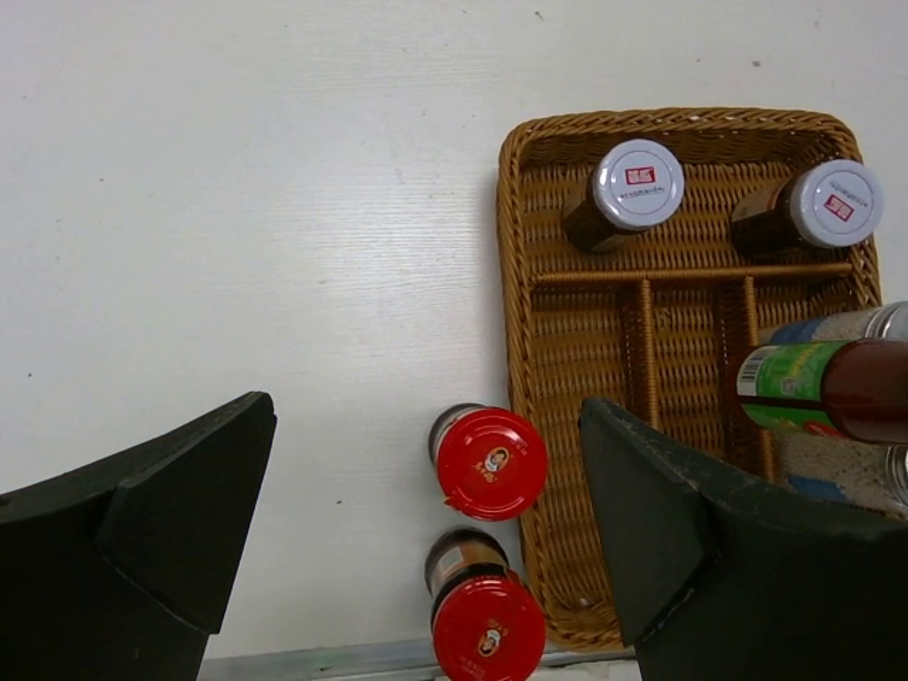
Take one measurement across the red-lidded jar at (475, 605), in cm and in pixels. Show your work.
Real size: about 5.9 cm
Edges: (433, 611), (533, 599)
Size in pixels = sqrt((533 - 433)^2 + (611 - 599)^2) = 101 px
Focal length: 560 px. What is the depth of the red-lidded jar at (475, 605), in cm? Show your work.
Depth = focal length * real size / size in pixels = 560 * 5.9 / 101 = 32.7 cm
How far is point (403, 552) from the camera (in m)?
0.450
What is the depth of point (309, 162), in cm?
46.8
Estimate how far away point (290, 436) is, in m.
0.450
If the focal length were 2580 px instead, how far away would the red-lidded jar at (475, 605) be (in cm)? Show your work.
Depth = focal length * real size / size in pixels = 2580 * 5.9 / 101 = 150.7 cm
